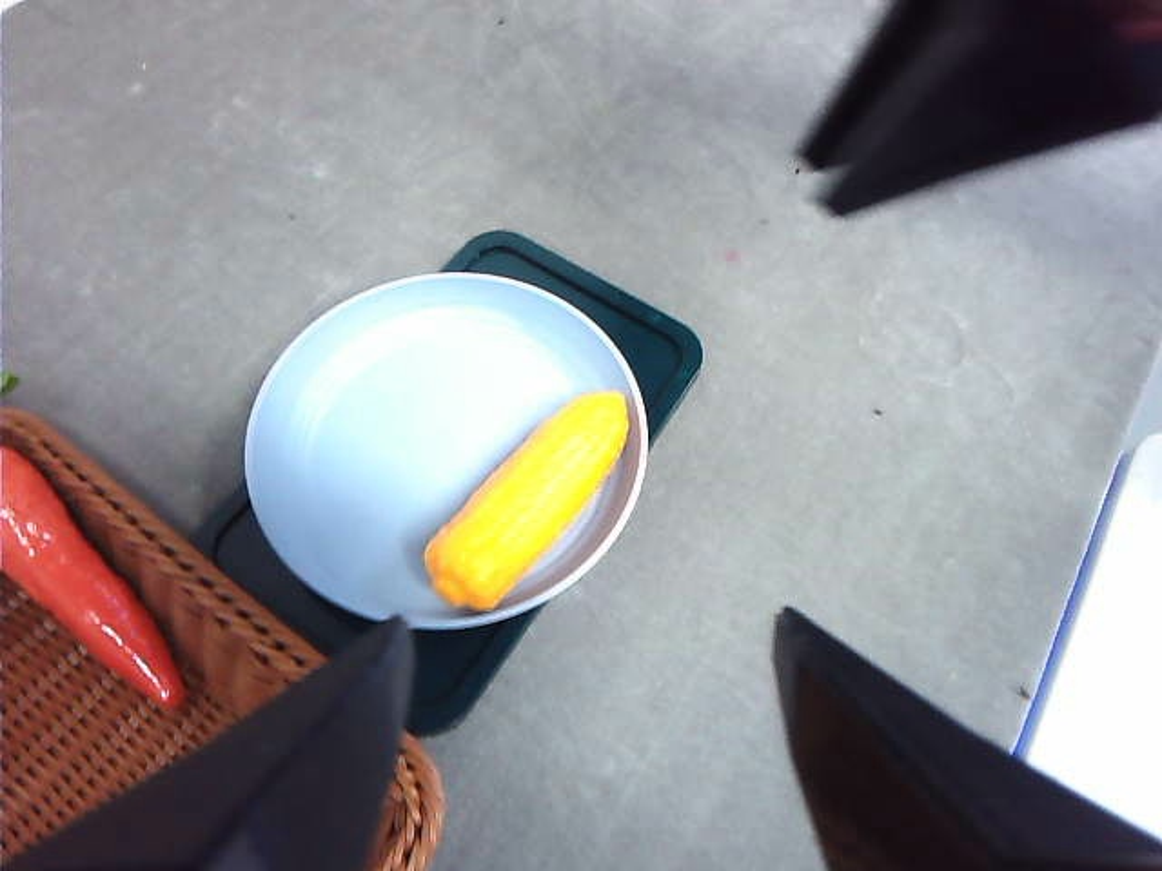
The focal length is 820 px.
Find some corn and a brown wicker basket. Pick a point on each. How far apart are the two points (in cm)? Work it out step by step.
Corn: pixel (518, 512), depth ≈ 39.6 cm
Brown wicker basket: pixel (82, 735), depth ≈ 36.3 cm
Gap across the image ≈ 21.0 cm
Depth gap = 39.6 - 36.3 = 3.3 cm
Distance = sqrt(gap across the image^2 + depth gap^2) = sqrt(21.0^2 + 3.3^2) = 21.3 cm
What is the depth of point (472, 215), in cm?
53.1
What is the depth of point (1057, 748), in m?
0.397
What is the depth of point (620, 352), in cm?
45.3
